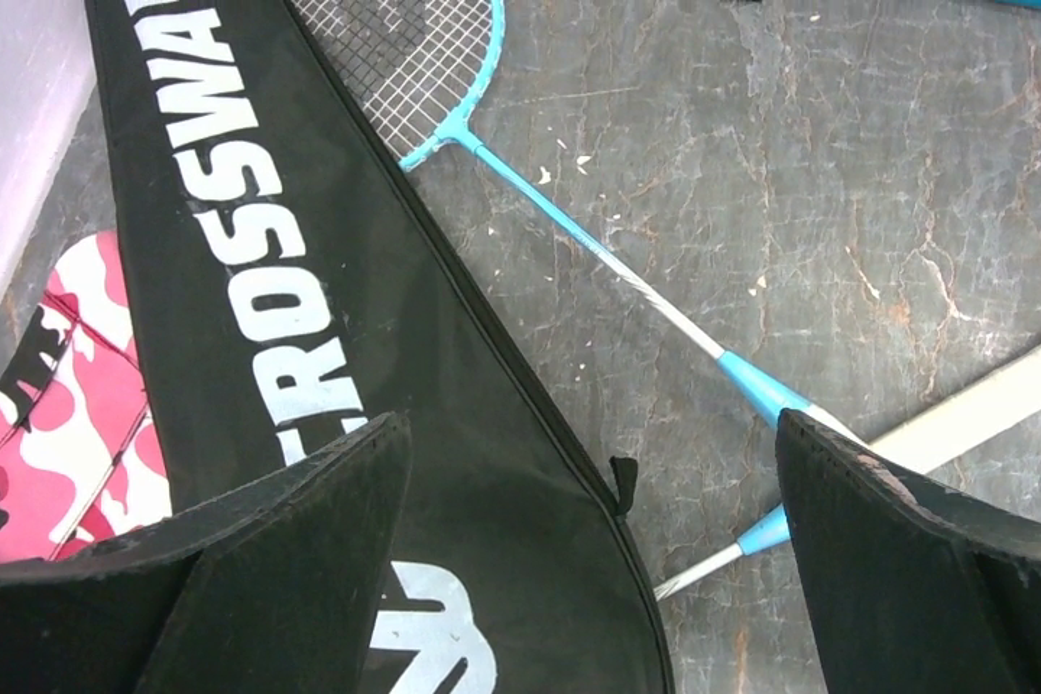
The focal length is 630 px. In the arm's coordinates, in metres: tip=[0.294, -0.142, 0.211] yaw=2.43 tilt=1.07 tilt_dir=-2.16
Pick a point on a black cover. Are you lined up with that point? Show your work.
Black cover: pixel (519, 610)
Going straight down, the gripper lands at: (674, 445)
Error right in the image ≈ -0.074 m
Error up in the image ≈ -0.081 m
Image right, in the arm's axes = (cos(yaw), sin(yaw)) = (cos(2.43), sin(2.43)) = (-0.757, 0.653)
Image up, in the arm's axes = (-sin(yaw), cos(yaw)) = (-0.653, -0.757)
Move = error right × image right + error up × image up = -0.074 × (-0.757, 0.653) + (-0.081) × (-0.653, -0.757) = (0.109, 0.013) m
Target = tip + move = (0.294, -0.142) + (0.109, 0.013) = (0.403, -0.129) m
Distance to move = √(0.109² + 0.013²) = 0.110 m
Lined up (within 0.02 m)? 0.110 ≥ 0.02, so no
